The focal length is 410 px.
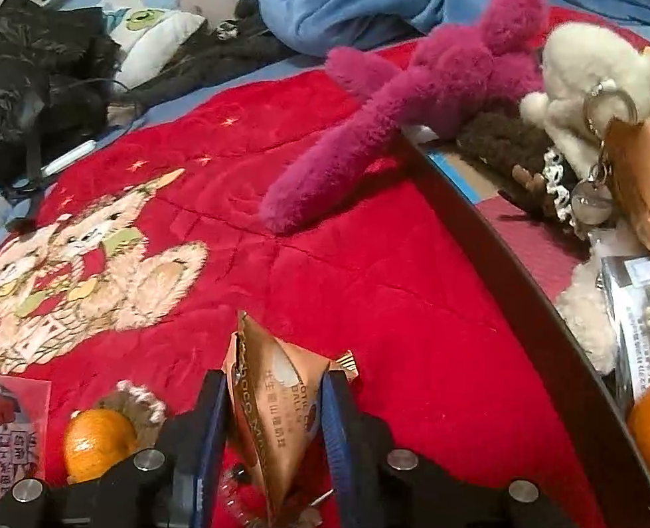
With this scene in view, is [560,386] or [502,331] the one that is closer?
[560,386]

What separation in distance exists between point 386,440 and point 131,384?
0.536ft

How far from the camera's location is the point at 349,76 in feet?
0.85

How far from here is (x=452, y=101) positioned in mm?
215

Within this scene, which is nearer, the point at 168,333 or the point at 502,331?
the point at 502,331

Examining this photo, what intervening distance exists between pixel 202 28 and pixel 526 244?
3.723 feet

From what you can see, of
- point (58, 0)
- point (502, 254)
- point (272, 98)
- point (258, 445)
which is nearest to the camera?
point (258, 445)

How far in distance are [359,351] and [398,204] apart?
111 millimetres

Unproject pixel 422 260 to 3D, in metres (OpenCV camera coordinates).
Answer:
(0.051, -0.002, 0.208)

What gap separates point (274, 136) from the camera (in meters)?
0.41

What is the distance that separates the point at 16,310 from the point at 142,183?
205 mm

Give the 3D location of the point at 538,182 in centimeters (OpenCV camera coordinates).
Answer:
(10.2, -3.8, 17.2)

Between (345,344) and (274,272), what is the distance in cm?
7.4

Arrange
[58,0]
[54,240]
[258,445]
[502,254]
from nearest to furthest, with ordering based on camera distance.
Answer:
[258,445] → [502,254] → [54,240] → [58,0]

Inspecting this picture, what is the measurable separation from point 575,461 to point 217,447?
11.8cm

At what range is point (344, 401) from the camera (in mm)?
100

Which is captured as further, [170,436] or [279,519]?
[279,519]

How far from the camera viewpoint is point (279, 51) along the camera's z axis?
0.76m

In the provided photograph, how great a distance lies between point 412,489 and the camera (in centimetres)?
6.9

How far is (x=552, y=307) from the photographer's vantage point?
0.380 feet

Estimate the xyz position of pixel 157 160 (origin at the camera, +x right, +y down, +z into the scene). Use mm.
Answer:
(-208, -133, 475)

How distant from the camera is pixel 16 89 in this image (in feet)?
2.16

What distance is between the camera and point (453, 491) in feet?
0.22
